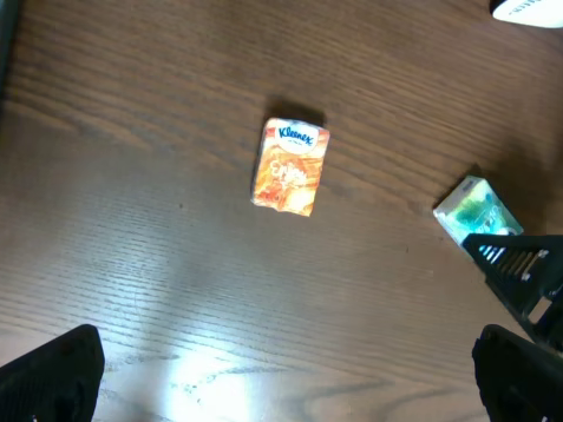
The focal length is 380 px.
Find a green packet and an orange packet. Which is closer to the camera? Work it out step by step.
Green packet: at (472, 211), depth: about 35.4 cm
Orange packet: at (296, 140), depth: about 31.1 cm
Comparison: 31.1 < 35.4
Closer to the camera: orange packet
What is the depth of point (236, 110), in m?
0.328
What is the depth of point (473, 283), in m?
0.406
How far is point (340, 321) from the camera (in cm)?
38.3
